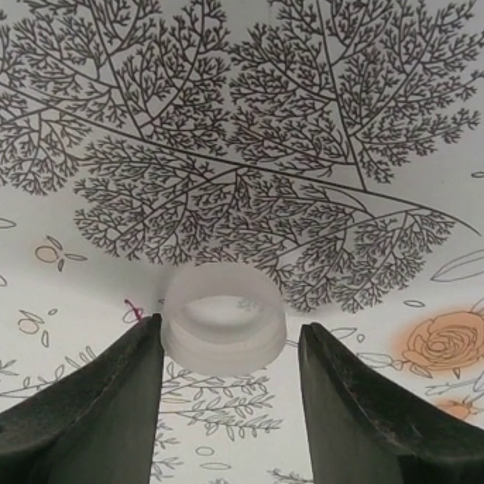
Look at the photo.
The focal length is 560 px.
I want to know the distance between the gripper fingertips and the small white bottle cap at (223, 311).
Answer: 0.7 cm.
